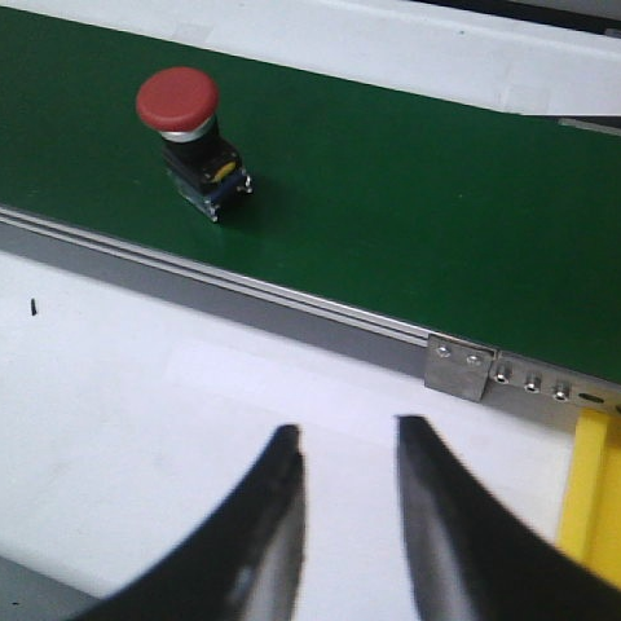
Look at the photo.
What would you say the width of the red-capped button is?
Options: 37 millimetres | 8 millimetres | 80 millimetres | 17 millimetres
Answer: 37 millimetres
